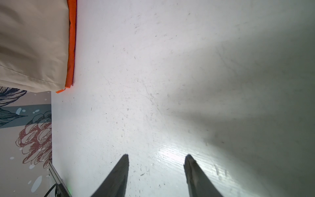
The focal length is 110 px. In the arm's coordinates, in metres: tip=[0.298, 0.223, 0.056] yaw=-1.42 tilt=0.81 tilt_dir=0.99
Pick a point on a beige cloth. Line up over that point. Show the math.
Beige cloth: at (34, 42)
Where the gripper would land: (179, 143)
Offset right in the picture ≈ -0.329 m
Offset up in the picture ≈ 0.178 m
Picture right, in the arm's axes = (cos(yaw), sin(yaw)) = (cos(-1.42), sin(-1.42)) = (0.150, -0.989)
Picture up, in the arm's axes = (-sin(yaw), cos(yaw)) = (0.989, 0.150)
Move = offset right * picture right + offset up * picture up = -0.329 * (0.150, -0.989) + 0.178 * (0.989, 0.150) = (0.127, 0.352) m
Goal = tip + move = (0.298, 0.223) + (0.127, 0.352) = (0.425, 0.575) m
Distance to move = sqrt(0.127^2 + 0.352^2) = 0.374 m
Already lined up (within 0.02 m)? 0.374 >= 0.02, so no
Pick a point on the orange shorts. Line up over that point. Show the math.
Orange shorts: at (71, 42)
Where the gripper would land: (179, 143)
Offset right in the picture ≈ -0.324 m
Offset up in the picture ≈ 0.205 m
Picture right, in the arm's axes = (cos(yaw), sin(yaw)) = (cos(-1.42), sin(-1.42)) = (0.150, -0.989)
Picture up, in the arm's axes = (-sin(yaw), cos(yaw)) = (0.989, 0.150)
Move = offset right * picture right + offset up * picture up = -0.324 * (0.150, -0.989) + 0.205 * (0.989, 0.150) = (0.154, 0.351) m
Goal = tip + move = (0.298, 0.223) + (0.154, 0.351) = (0.452, 0.574) m
Distance to move = sqrt(0.154^2 + 0.351^2) = 0.383 m
Already lined up (within 0.02 m)? 0.383 >= 0.02, so no
